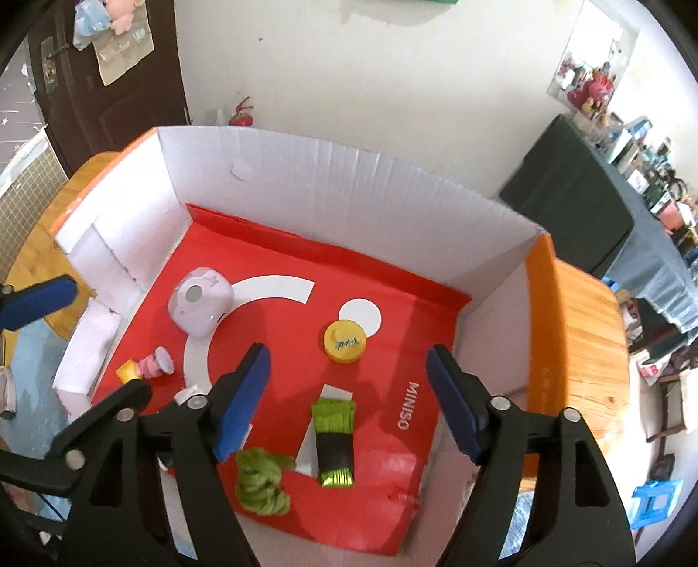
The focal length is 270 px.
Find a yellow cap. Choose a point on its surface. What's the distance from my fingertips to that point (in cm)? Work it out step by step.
Where the fingertips would meet: pixel (348, 356), depth ≈ 12.9 cm
Yellow cap: pixel (345, 337), depth ≈ 17.4 cm
Ahead = object depth - fingertip depth = 17.4 - 12.9 = 4.5 cm
Right of the fingertips ≈ -0.2 cm
Down from the fingertips ≈ 0.0 cm
Straight-line distance = sqrt(ahead^2 + right^2 + down^2) = sqrt(4.5^2 + (-0.2)^2 + 0.0^2) = 4.5 cm
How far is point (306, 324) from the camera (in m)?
0.18
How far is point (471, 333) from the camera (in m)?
0.18
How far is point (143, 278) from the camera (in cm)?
17.1
